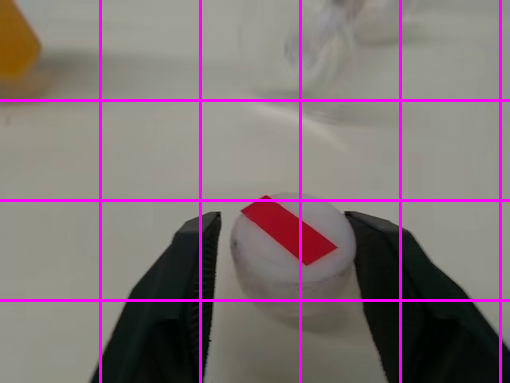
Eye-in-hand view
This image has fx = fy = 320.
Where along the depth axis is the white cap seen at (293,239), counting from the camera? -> about 86mm
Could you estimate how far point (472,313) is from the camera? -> about 62mm
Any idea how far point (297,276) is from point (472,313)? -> about 37mm
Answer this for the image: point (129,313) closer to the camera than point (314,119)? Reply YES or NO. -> YES
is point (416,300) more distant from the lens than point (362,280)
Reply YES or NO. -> NO
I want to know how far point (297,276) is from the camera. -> about 79mm
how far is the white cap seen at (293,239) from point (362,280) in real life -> about 22mm
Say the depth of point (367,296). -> about 82mm
